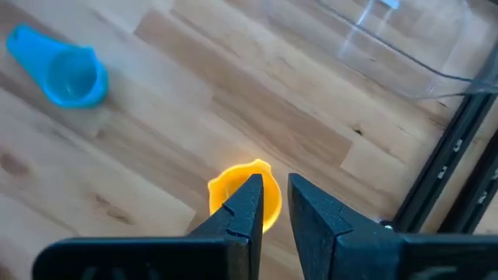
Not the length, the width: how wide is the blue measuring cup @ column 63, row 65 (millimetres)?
~55 mm
